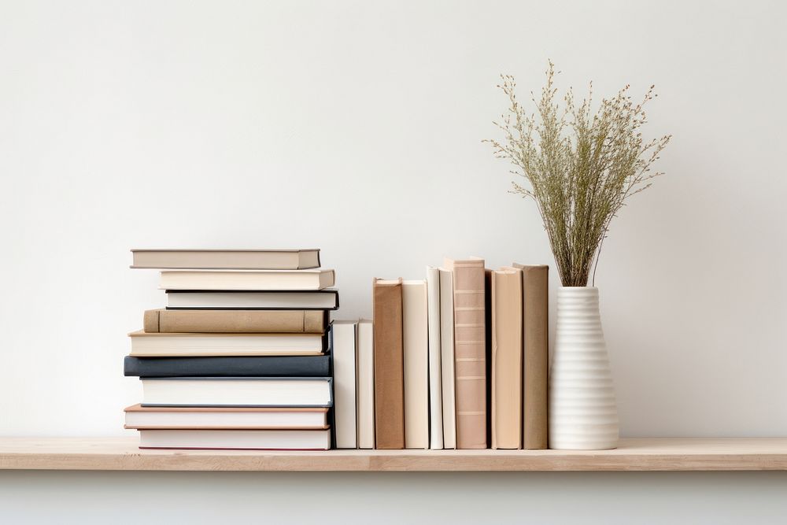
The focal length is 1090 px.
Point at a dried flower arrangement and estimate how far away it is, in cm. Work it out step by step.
Position in the image: (578, 167)
Opposite edges: (551, 63), (587, 283)
Apparent size = sqrt((587 - 551)**2 + (283 - 63)**2) = 223 px
Physical size ~ 27.2 cm
Distance = focal length * physical size / apparent size = 1090 * 27.2 / 223 = 133.0 cm
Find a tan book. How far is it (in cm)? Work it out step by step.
Position in the image: (470, 352)
Opposite edges: (467, 259), (473, 448)
Apparent size = sqrt((473 - 467)**2 + (448 - 259)**2) = 189 px
Physical size ~ 22.6 cm
Distance = focal length * physical size / apparent size = 1090 * 22.6 / 189 = 130.3 cm
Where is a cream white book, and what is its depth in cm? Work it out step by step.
Position in the image: (224, 417)
Opposite edges: (127, 417), (326, 419)
Apparent size = sqrt((326 - 127)**2 + (419 - 417)**2) = 199 px
Physical size ~ 23.8 cm
Distance = focal length * physical size / apparent size = 1090 * 23.8 / 199 = 130.4 cm
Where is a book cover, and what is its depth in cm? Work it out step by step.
Position in the image: (389, 365)
Opposite edges: (387, 280), (389, 447)
Apparent size = sqrt((389 - 387)**2 + (447 - 280)**2) = 167 px
Physical size ~ 20.0 cm
Distance = focal length * physical size / apparent size = 1090 * 20.0 / 167 = 130.5 cm
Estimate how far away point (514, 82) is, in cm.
144.1
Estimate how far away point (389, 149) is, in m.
1.447
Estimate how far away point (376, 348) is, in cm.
130.6
